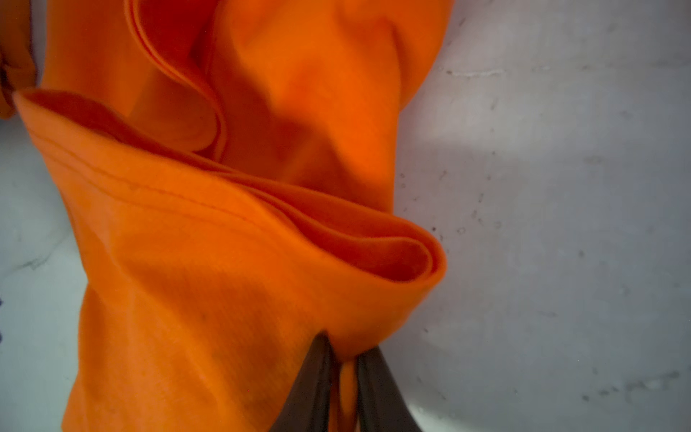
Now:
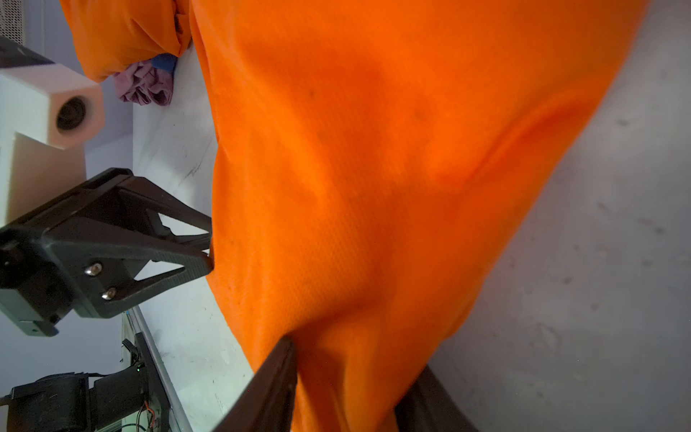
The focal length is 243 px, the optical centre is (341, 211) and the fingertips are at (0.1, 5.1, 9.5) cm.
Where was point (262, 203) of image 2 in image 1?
[156, 385]
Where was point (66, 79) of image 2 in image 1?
out of view
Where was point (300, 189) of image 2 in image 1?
[199, 385]
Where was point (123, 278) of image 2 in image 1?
out of view
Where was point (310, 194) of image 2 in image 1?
[209, 394]
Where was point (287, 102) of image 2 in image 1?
[179, 319]
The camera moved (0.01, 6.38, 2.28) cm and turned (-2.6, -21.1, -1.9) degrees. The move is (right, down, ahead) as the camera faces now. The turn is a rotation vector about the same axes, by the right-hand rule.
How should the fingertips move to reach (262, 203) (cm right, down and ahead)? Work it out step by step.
Same point in image 1: (156, 385)
Lens distortion: small, but non-square pixels can throw off triangulation
Estimated depth ≈ 9.6 cm
Right of the camera = (x - centre x) × depth / focal length = (262 - 341) × 9.6 / 243 = -3.1 cm
Down from the camera = (y - centre y) × depth / focal length = (203 - 211) × 9.6 / 243 = -0.3 cm
Offset = (right, down, depth) - fingertips = (-3.1, -0.3, 9.6) - (0.1, 5.1, 9.5) = (-3.2, -5.4, 0.1) cm
Between the fingers? no
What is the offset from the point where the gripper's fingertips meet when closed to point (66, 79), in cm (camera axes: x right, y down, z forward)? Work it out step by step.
Same point in image 1: out of view, so can't triangulate
Estimated depth ≈ 12.4 cm
Right of the camera ≈ -14.1 cm
Down from the camera ≈ -6.3 cm
Offset = (right, down, depth) - fingertips = (-14.1, -6.3, 12.4) - (0.1, 5.1, 9.5) = (-14.2, -11.4, 2.9) cm
Between the fingers? no
